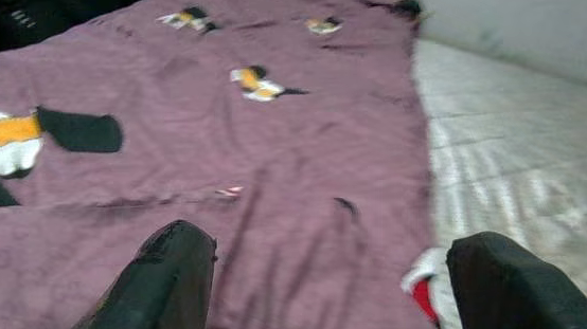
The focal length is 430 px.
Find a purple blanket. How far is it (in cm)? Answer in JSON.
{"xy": [296, 161], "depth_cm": 42.1}
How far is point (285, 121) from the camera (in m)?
0.606
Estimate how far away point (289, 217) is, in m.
0.358
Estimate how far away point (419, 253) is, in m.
0.425
